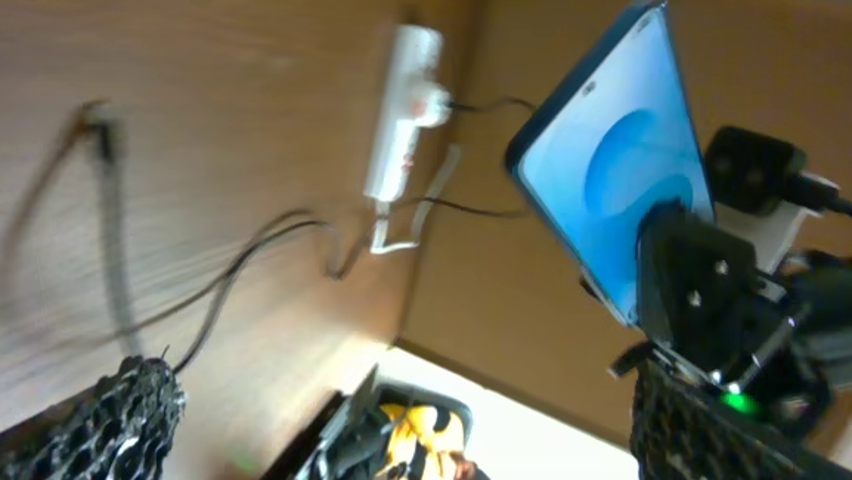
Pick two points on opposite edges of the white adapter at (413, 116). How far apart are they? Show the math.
True size: about 20.4 cm
Edge pixels: (397, 197), (431, 29)
Size in pixels = sqrt((431 - 397)^2 + (197 - 29)^2) = 171 px
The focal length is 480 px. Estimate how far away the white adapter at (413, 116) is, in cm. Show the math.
Depth = focal length * true size / size in pixels = 480 * 20.4 / 171 = 57.3 cm
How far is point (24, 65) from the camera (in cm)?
18.7
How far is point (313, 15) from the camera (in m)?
0.362
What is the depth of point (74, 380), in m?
0.256
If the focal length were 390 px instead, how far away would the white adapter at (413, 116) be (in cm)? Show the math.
Depth = focal length * true size / size in pixels = 390 * 20.4 / 171 = 46.5 cm
